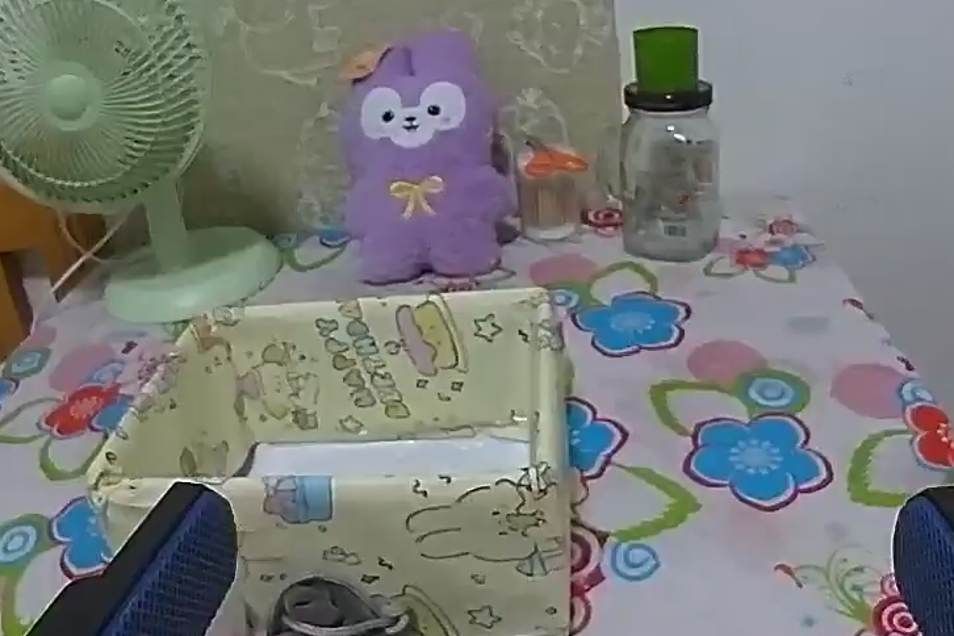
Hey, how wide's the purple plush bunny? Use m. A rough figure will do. 0.12 metres
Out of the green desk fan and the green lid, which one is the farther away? the green lid
